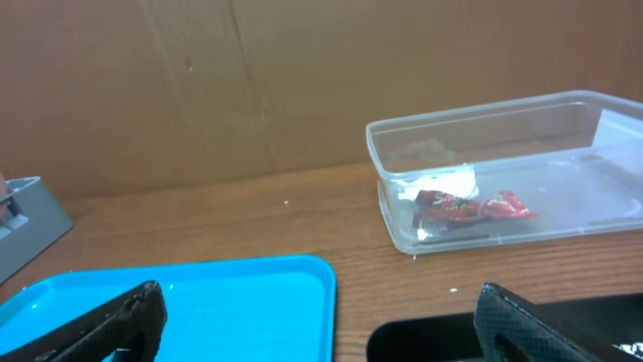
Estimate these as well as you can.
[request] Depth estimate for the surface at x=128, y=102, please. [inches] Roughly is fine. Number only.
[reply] 24
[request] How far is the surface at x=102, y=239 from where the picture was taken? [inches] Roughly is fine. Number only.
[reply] 21
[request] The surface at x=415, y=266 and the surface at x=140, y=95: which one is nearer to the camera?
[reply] surface at x=415, y=266
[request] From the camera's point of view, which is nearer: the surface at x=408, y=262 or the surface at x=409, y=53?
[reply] surface at x=408, y=262
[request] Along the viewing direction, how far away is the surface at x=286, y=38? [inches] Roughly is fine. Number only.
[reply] 21
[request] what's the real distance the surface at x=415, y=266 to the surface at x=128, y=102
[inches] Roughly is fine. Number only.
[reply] 23
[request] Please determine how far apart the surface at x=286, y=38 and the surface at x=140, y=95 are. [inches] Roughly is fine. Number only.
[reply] 12
